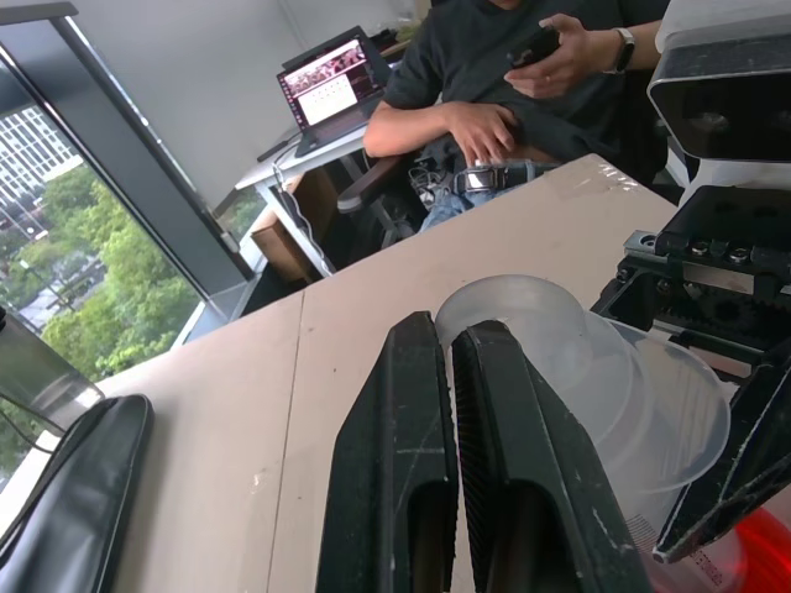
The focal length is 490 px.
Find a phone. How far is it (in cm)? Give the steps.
Pixel: (528, 52)
Opposite edges: (511, 64), (558, 33)
Apparent size = sqrt((558 - 511)**2 + (64 - 33)**2) = 56 px
Physical size ~ 7.6 cm
Depth = focal length * physical size / apparent size = 490 * 7.6 / 56 = 66.5 cm
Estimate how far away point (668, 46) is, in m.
0.127
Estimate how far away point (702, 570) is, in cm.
17.4
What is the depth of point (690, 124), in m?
0.130
